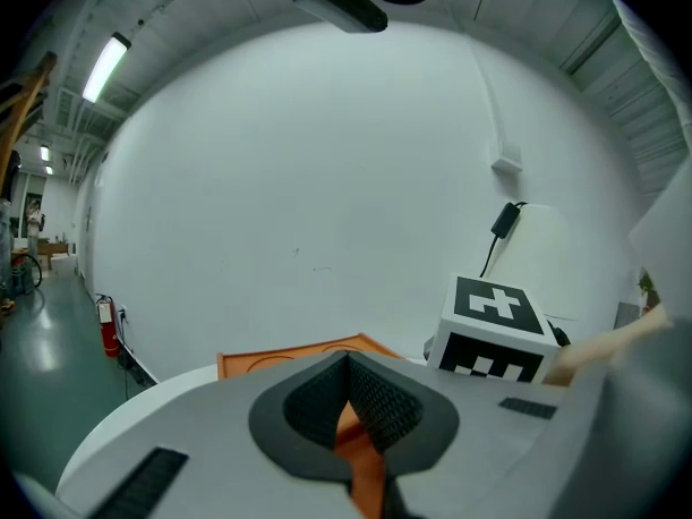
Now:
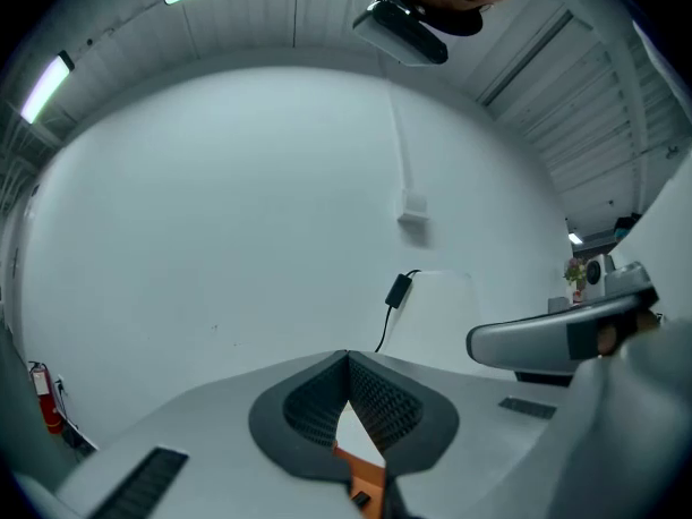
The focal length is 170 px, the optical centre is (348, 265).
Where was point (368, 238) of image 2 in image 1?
[462, 179]
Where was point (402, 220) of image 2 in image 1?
[497, 167]
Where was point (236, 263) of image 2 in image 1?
[325, 189]
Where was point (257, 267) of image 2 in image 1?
[347, 194]
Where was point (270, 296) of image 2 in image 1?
[358, 223]
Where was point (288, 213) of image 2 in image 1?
[380, 145]
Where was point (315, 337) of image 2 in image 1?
[400, 271]
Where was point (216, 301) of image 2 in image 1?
[301, 226]
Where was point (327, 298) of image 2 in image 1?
[418, 232]
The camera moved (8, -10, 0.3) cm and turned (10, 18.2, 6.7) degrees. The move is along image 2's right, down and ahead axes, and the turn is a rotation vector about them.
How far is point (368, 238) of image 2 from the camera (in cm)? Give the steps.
Same point in image 1: (462, 179)
Lens distortion: too large to triangulate
Estimated depth ≈ 46.4 cm
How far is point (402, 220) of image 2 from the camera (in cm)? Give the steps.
Same point in image 1: (497, 167)
Lens distortion: too large to triangulate
Estimated depth ≈ 48.0 cm
